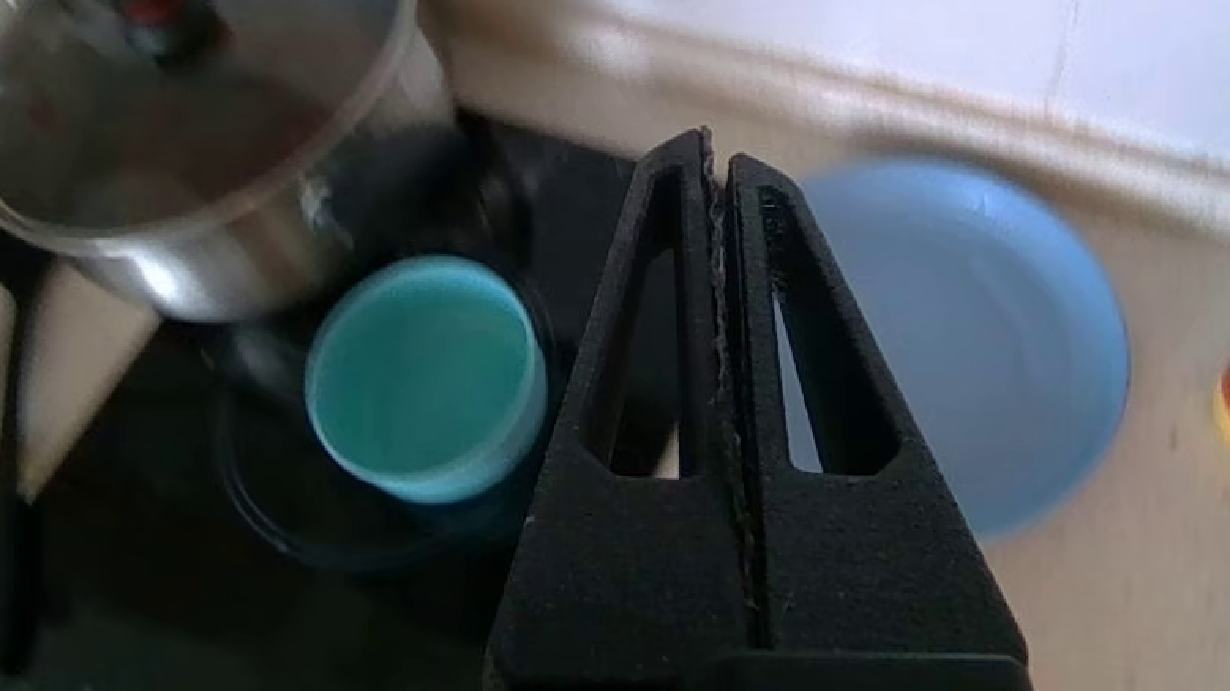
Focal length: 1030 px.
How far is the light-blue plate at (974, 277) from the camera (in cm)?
49.2
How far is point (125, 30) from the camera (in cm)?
55.6
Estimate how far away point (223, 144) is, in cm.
52.1
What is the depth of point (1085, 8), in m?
0.439
